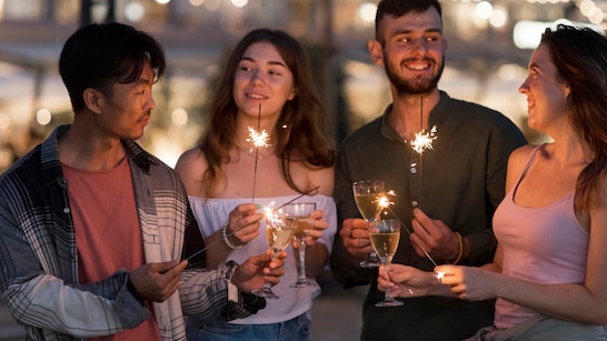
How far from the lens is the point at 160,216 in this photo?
399 cm

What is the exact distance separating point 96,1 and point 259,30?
3.82 meters

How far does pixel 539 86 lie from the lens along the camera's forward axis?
12.9 feet

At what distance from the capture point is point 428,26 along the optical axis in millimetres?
4691

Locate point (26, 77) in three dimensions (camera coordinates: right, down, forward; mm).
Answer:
(-4724, -1590, 19292)

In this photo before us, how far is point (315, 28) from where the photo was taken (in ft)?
83.4

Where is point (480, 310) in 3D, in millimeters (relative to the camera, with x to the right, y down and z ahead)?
(729, 576, 4642)

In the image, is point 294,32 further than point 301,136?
Yes

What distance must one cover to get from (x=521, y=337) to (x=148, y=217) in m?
1.36

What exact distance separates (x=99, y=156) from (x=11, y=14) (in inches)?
776

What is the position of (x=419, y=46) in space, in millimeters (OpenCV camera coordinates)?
(478, -512, 4648)

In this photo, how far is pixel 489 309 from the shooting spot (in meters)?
4.67

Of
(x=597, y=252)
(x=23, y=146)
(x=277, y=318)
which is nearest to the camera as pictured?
(x=597, y=252)

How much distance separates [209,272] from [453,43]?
786 inches

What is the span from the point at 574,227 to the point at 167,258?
1.40 metres

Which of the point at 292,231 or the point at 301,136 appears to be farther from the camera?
the point at 301,136

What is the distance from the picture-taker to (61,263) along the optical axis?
3.76 meters

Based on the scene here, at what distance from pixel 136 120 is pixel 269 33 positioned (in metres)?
0.95

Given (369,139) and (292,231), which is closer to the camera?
(292,231)

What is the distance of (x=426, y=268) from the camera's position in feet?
15.4

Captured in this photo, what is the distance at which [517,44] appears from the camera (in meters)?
24.4

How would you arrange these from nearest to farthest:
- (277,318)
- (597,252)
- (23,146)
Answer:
(597,252) → (277,318) → (23,146)

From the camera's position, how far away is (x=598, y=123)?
12.5 ft
